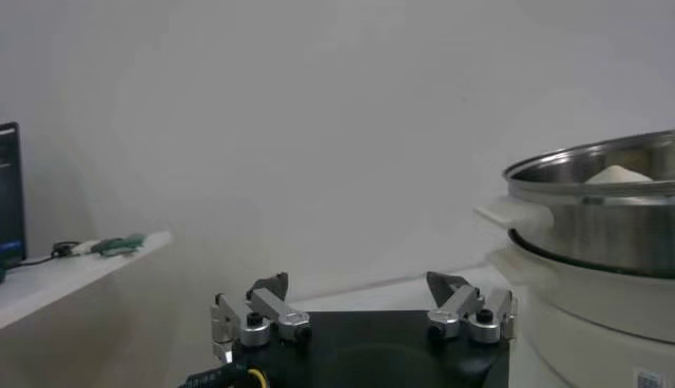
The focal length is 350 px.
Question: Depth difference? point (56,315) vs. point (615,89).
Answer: The depth offset of point (56,315) relative to point (615,89) is 17.0 cm.

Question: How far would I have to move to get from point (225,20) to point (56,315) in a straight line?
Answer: The distance separating point (225,20) and point (56,315) is roughly 76.4 cm.

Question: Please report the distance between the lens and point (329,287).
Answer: The picture puts point (329,287) at a depth of 73.6 cm.

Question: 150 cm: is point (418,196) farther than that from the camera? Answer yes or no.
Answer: No

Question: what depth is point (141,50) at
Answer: Point (141,50) has a depth from the camera of 67.9 cm.

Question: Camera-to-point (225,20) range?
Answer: From the lens, point (225,20) is about 65.8 cm away.

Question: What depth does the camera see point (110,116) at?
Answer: Judging by eye, point (110,116) is 70.8 cm from the camera.

